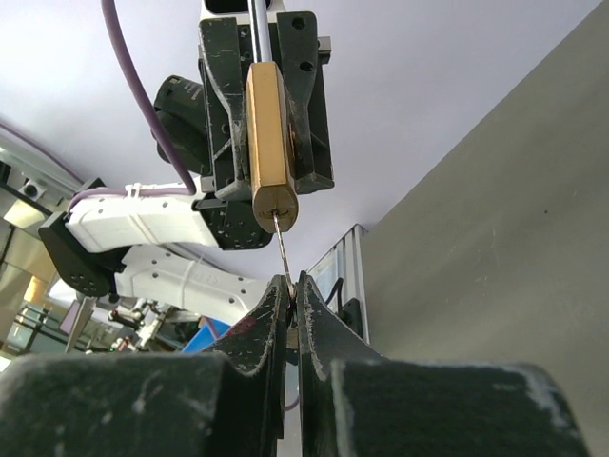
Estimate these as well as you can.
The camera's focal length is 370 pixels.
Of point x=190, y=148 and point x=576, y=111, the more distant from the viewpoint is point x=576, y=111.
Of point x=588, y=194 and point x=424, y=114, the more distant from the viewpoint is point x=424, y=114.
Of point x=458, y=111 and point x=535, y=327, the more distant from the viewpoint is point x=458, y=111.
